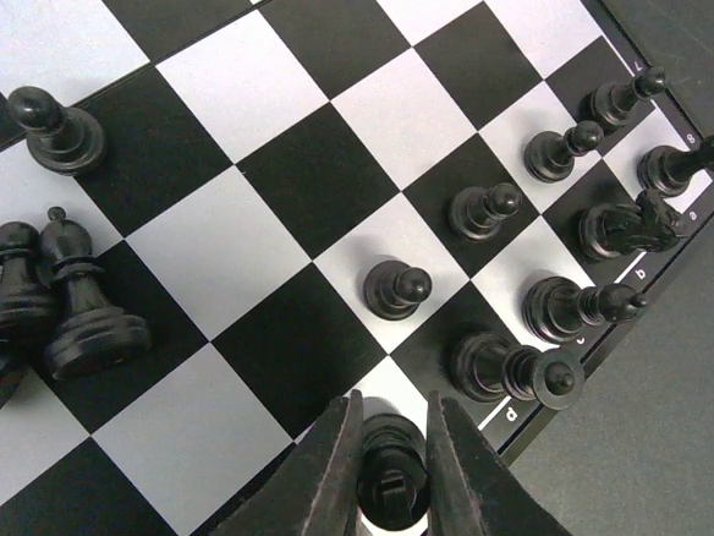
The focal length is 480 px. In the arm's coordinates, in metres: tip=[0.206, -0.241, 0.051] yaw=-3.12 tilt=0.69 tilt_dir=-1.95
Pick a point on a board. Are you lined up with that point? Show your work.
Board: pixel (297, 113)
Spot straight below the gripper: (372, 411)
Error right in the picture ≈ -0.020 m
Error up in the picture ≈ 0.076 m
Picture right, in the arm's axes = (cos(yaw), sin(yaw)) = (cos(-3.12), sin(-3.12)) = (-1.000, -0.022)
Picture up, in the arm's axes = (-sin(yaw), cos(yaw)) = (0.022, -1.000)
Move = error right × picture right + error up × picture up = -0.020 × (-1.000, -0.022) + 0.076 × (0.022, -1.000) = (0.022, -0.076) m
New position = tip + move = (0.206, -0.241) + (0.022, -0.076) = (0.228, -0.317) m
Distance to move = √(0.022² + (-0.076)²) = 0.079 m
Lined up (within 0.02 m)? 0.079 ≥ 0.02, so no
